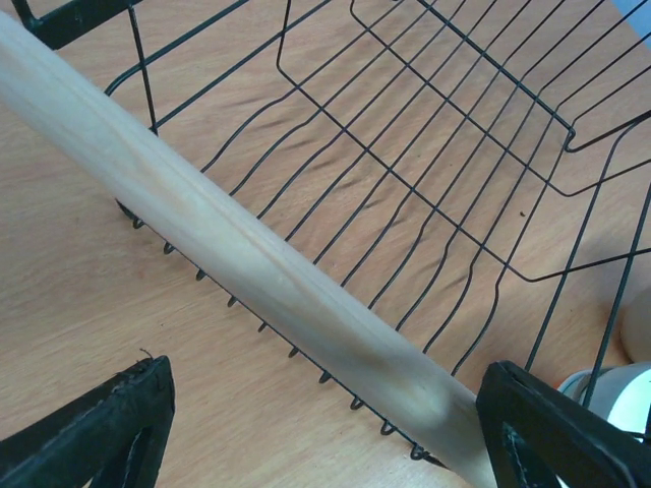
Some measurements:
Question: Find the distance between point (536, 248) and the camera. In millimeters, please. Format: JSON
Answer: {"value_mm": 393}

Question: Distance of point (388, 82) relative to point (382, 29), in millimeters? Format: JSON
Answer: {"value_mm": 74}

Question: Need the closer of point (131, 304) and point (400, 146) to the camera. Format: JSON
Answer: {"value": "point (131, 304)"}

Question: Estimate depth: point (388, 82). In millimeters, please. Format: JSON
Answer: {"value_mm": 408}

